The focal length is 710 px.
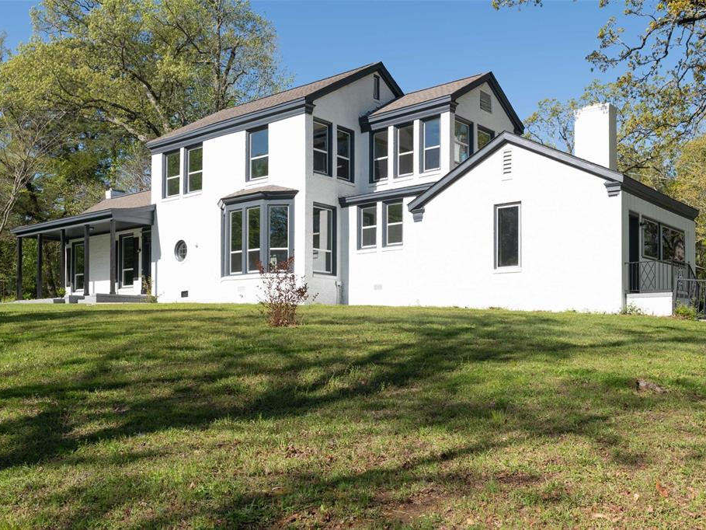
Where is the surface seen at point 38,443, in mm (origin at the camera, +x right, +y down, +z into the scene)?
(-2737, 1551, 6108)

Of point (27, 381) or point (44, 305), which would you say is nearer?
point (27, 381)

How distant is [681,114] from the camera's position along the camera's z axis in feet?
46.3

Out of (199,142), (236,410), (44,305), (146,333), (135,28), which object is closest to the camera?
(236,410)

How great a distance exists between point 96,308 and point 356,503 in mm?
13715

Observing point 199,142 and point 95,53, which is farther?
point 95,53

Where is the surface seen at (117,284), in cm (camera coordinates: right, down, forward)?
(-950, 77, 2839)

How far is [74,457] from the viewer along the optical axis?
577 centimetres

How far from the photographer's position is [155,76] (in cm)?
3577

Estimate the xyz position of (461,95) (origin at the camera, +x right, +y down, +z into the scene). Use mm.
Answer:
(3546, -5512, 23054)

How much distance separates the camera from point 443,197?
20.2 meters

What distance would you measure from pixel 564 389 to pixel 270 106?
55.6 feet

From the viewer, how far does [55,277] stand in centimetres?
3846

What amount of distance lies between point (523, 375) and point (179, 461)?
4.16 metres

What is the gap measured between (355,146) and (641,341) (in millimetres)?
14651

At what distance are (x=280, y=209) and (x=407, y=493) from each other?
17.6 m

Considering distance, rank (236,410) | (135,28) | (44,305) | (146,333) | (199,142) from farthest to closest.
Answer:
(135,28), (199,142), (44,305), (146,333), (236,410)

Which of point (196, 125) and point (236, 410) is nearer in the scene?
point (236, 410)

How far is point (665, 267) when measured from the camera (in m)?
19.7

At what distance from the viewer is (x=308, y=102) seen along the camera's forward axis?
21612 mm

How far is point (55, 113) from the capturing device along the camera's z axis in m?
34.8

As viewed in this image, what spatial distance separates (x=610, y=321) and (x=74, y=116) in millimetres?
30179

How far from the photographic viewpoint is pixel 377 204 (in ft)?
73.5
